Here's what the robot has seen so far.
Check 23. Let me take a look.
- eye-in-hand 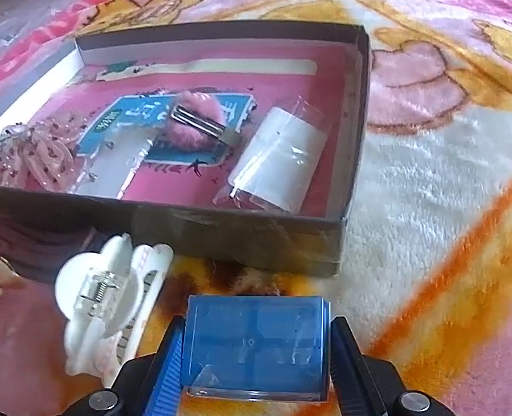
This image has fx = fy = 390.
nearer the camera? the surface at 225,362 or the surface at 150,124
surface at 225,362
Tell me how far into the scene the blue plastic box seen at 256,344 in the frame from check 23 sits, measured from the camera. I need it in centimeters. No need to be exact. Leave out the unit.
10
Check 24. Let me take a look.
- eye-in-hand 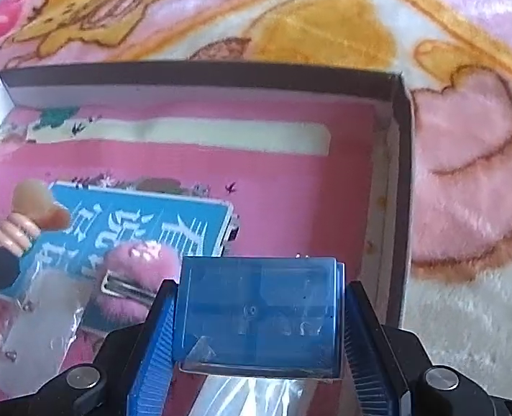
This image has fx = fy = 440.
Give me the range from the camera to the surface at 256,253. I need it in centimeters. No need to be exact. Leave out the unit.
21
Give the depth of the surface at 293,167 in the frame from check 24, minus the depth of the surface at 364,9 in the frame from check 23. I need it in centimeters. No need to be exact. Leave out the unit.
-20
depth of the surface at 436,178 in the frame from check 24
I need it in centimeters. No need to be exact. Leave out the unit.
23
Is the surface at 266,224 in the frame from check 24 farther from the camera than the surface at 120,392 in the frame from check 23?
Yep.
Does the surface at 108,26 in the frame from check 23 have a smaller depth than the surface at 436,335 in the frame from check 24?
Nope.
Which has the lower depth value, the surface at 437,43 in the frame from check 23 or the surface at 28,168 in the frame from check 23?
surface at 28,168 in the frame from check 23
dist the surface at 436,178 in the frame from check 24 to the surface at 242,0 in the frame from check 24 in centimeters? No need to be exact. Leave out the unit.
27
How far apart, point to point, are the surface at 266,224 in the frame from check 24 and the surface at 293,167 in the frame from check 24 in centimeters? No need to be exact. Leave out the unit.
4
